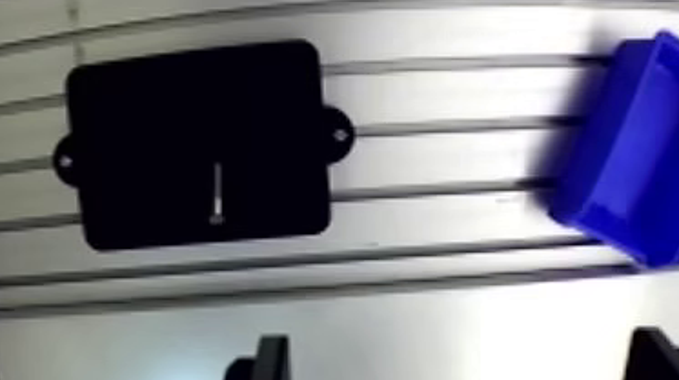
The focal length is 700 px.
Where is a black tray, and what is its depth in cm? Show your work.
Position in the image: (135, 119)
Edge pixels: (196, 49), (211, 241)
Span in the image = sqrt((211 - 196)^2 + (241 - 49)^2) = 193 px
Actual span ≈ 15.0 cm
Distance from the camera = focal length * actual span / span in the image = 700 * 15.0 / 193 = 54.4 cm
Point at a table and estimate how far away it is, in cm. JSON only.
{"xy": [445, 31], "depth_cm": 51.5}
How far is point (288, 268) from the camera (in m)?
0.569
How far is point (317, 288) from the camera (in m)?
0.573
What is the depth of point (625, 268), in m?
0.570
